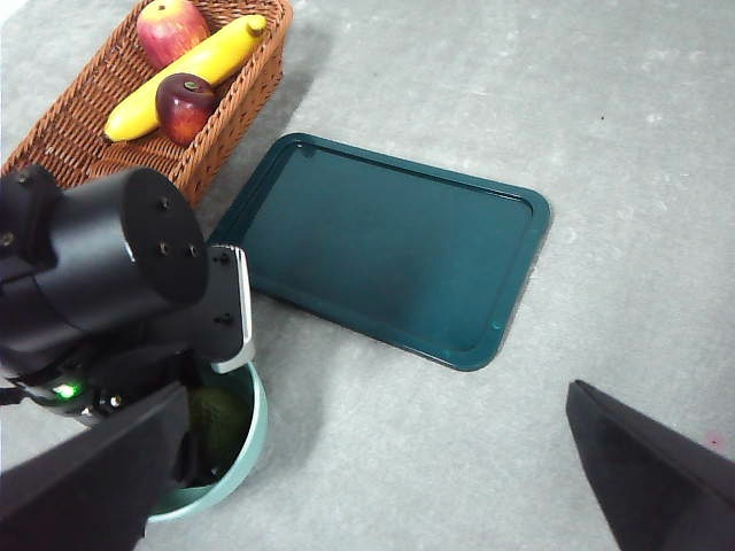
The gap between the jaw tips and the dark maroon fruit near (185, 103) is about 16.7 inches.
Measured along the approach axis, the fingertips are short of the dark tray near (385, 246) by 12.0 inches.
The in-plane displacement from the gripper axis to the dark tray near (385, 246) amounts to 0.3 inches to the right and 2.4 inches down.
